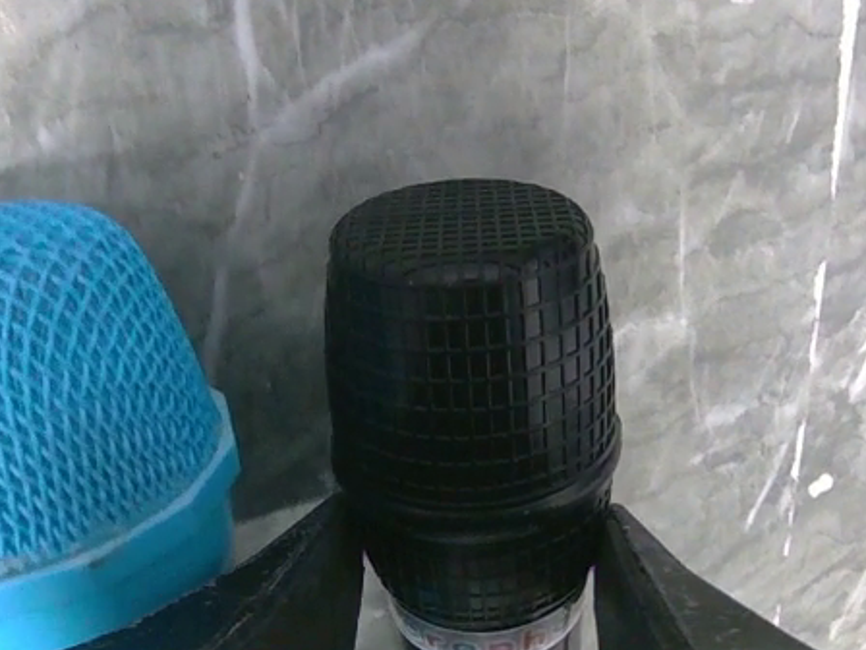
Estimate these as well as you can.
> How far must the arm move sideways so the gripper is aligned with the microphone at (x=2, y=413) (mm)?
left 48 mm
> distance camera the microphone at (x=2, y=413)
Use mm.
87 mm
